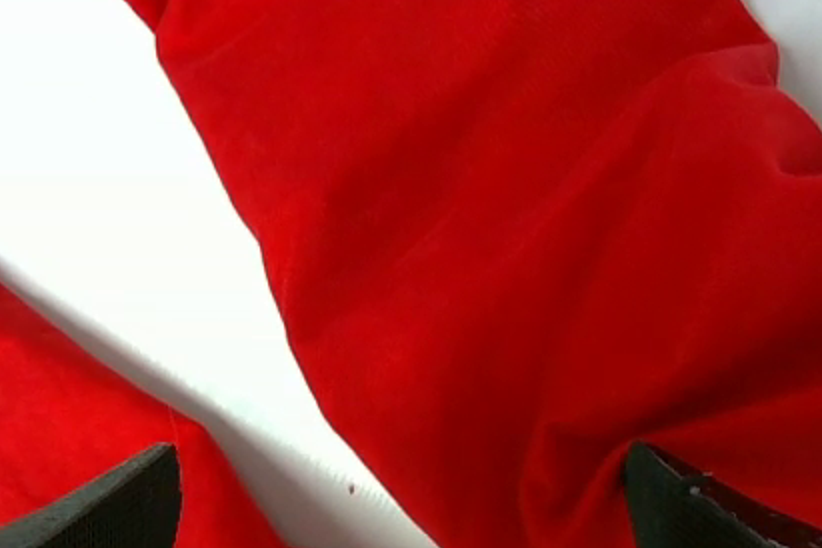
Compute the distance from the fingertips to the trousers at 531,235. About 8.3 centimetres.
